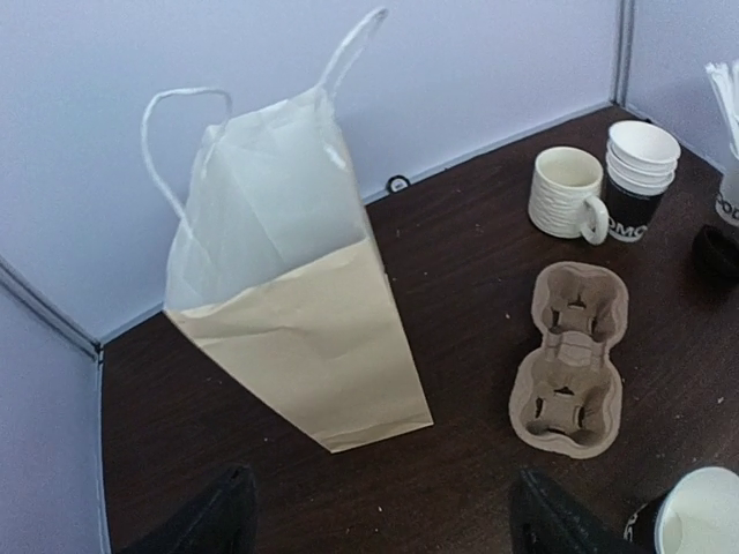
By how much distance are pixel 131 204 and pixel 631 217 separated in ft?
2.230

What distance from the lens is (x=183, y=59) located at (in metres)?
0.382

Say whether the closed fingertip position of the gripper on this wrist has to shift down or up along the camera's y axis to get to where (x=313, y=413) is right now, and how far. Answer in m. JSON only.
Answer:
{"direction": "down", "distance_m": 0.045}

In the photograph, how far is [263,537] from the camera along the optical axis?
1.098 ft

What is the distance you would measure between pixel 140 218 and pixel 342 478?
455mm

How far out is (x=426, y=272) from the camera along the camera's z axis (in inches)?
19.56

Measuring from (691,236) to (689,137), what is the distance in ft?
1.037

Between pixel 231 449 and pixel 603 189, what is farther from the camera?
pixel 603 189

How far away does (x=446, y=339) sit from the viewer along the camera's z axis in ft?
1.418

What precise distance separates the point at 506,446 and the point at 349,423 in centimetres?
15.6

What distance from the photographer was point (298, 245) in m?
0.433

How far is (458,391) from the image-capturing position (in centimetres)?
39.2

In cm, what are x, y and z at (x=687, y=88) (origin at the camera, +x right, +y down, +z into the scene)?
(58.3, -37.9, 50.8)

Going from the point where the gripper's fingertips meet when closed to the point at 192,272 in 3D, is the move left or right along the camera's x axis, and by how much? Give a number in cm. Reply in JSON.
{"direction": "left", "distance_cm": 11.2}

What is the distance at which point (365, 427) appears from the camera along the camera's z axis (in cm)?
33.6

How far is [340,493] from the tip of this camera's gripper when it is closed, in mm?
303

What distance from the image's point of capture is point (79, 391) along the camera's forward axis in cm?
50.8

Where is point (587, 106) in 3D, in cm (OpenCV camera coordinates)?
(43.5, -38.2, 67.7)

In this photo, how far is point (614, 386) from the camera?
309 mm

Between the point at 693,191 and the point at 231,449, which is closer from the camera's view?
the point at 231,449

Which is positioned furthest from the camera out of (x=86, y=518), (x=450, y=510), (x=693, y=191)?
(x=693, y=191)

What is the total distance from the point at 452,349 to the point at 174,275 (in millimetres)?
309

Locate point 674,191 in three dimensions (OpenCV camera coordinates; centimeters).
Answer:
(46.8, -15.4, 48.1)

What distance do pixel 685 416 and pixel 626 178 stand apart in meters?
0.272

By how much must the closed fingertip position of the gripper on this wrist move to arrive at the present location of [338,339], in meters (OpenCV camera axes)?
(-0.024, -0.024, 0.125)

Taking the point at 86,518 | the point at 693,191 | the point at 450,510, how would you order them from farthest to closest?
the point at 693,191, the point at 86,518, the point at 450,510

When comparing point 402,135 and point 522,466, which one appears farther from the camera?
point 402,135
